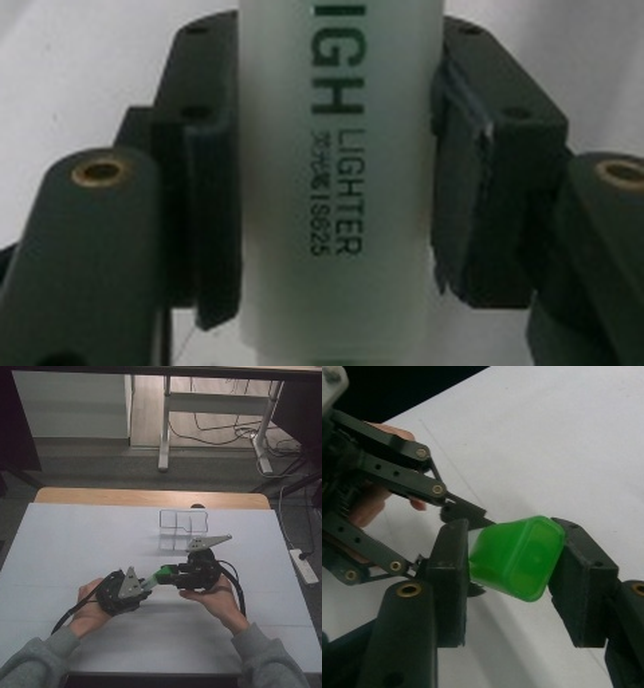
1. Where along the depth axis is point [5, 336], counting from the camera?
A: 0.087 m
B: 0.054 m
B
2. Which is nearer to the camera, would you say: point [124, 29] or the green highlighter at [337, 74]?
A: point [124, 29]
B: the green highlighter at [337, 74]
B
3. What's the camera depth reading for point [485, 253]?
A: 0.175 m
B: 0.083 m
B
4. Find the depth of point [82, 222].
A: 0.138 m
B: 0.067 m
B
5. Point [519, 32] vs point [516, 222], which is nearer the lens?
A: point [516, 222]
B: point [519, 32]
A
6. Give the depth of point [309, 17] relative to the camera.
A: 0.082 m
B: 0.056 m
A
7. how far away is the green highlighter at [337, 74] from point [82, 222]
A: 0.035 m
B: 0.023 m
A
